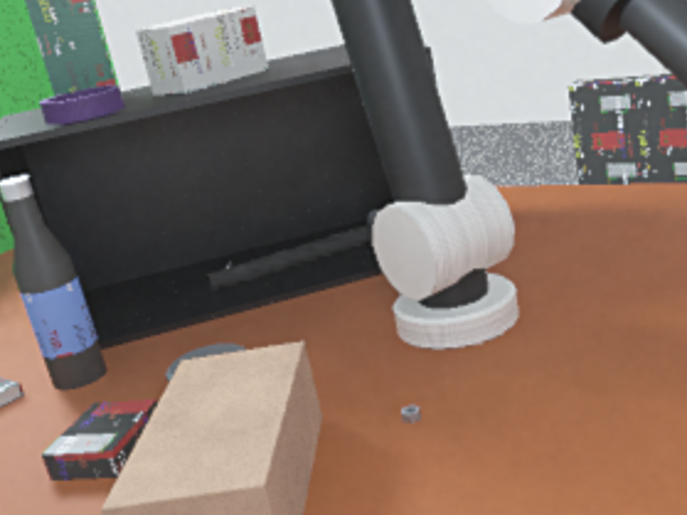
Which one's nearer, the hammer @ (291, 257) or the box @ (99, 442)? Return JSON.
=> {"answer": "box"}
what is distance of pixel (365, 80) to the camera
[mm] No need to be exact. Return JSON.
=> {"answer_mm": 931}
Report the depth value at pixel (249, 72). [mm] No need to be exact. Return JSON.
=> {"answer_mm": 1206}
